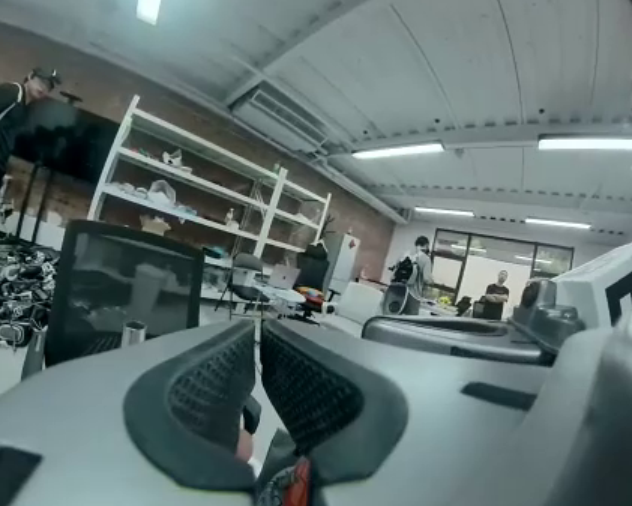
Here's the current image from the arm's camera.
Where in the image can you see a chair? (122, 289)
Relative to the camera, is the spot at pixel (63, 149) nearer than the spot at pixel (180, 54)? yes
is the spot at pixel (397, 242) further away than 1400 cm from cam no
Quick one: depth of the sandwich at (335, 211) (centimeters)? sandwich not visible
